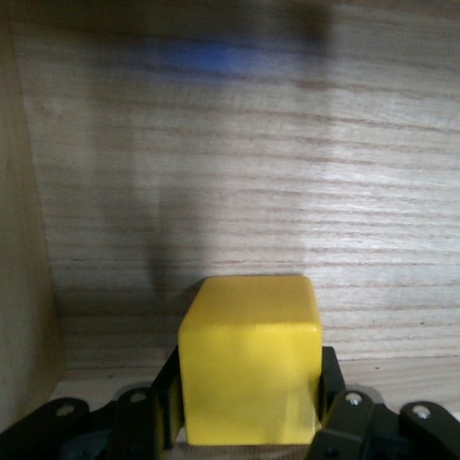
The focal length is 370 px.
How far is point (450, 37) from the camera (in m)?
0.155
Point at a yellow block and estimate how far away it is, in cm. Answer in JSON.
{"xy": [251, 331], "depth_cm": 12.5}
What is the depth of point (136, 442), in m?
0.089
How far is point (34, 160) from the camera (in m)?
0.148
